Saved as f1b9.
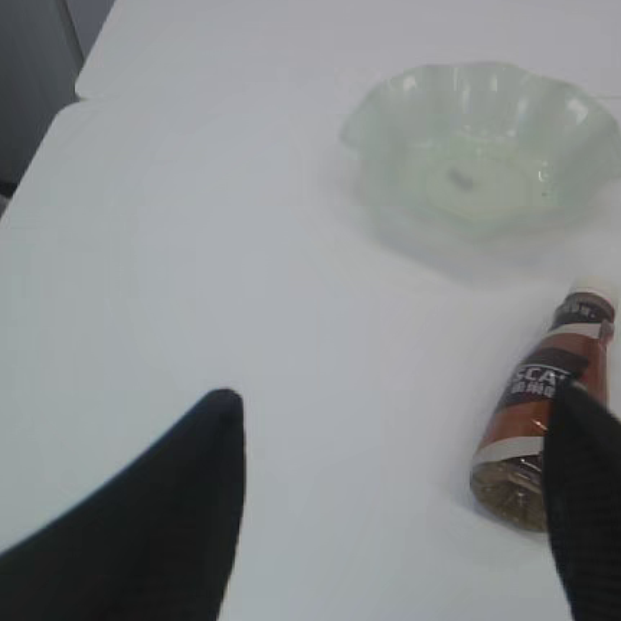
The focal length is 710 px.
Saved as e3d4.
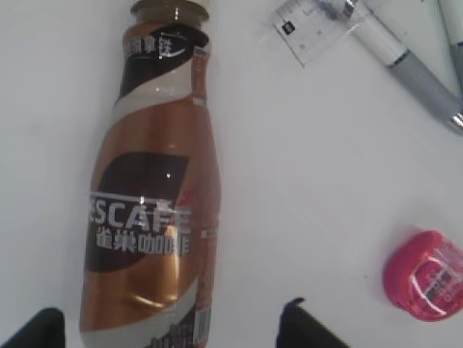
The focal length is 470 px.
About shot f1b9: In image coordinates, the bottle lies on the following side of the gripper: right.
